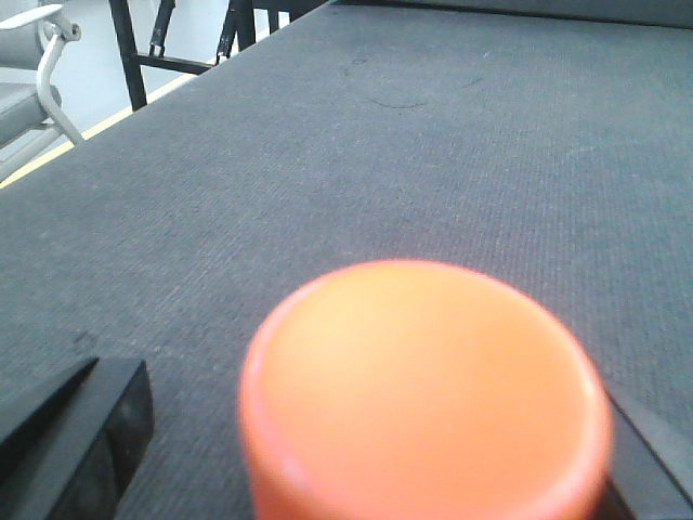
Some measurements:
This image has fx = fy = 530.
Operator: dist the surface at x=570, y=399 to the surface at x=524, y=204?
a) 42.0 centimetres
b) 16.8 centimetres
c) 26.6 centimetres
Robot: b
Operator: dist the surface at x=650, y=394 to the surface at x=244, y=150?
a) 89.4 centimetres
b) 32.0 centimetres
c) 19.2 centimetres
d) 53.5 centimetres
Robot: c
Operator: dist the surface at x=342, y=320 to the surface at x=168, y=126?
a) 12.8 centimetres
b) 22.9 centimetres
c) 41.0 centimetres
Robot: b
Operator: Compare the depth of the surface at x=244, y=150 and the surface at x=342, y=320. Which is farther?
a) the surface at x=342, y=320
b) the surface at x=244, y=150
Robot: b
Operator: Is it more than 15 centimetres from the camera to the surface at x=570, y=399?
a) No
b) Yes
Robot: a
